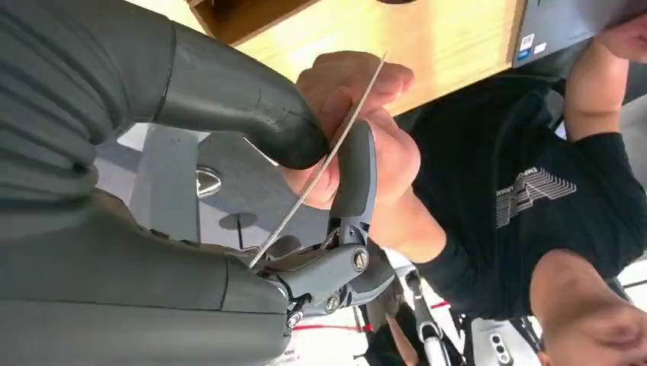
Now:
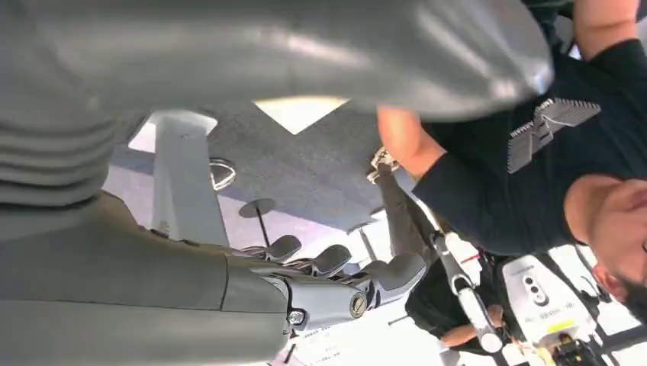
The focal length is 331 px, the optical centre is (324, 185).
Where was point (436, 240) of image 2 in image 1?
[410, 283]
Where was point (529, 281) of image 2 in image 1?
[496, 340]
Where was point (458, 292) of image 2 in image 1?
[424, 339]
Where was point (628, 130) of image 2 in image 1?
[601, 211]
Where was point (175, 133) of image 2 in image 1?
[166, 135]
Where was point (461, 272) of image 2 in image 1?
[430, 319]
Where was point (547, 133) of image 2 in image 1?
[527, 200]
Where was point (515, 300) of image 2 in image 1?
[480, 360]
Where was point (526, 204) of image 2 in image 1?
[497, 268]
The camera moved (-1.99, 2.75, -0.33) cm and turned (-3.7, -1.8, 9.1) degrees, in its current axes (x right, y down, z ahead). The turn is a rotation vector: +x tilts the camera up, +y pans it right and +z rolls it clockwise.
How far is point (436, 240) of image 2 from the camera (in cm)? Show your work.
Match in image 1: (410, 283)
Lens distortion: small
Corrected for the turn = (410, 283) rotated by (3.7, 1.8, -9.1) degrees = (432, 246)
Parallax in y = 246 - 240 = 6 px, too small to triangulate
Depth ≈ 182.3 cm
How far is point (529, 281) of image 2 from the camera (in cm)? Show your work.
Match in image 1: (496, 340)
Lens distortion: small
Corrected for the turn = (496, 340) rotated by (3.7, 1.8, -9.1) degrees = (526, 288)
Parallax in y = 288 - 281 = 7 px, too small to triangulate
Depth ≈ 146.7 cm
